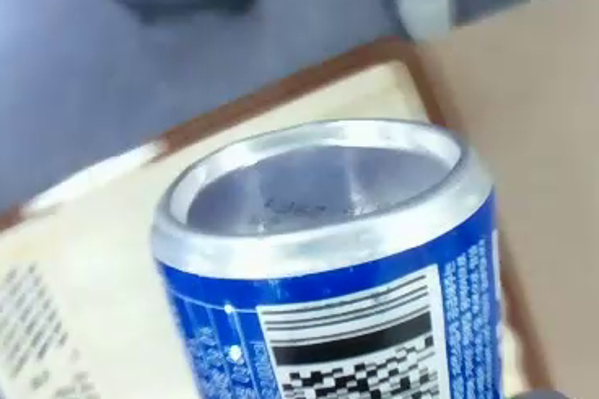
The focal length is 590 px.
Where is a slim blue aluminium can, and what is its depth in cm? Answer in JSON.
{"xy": [324, 249], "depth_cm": 7.5}
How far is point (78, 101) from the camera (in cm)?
144.9
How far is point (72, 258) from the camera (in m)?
0.522
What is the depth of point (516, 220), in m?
0.473
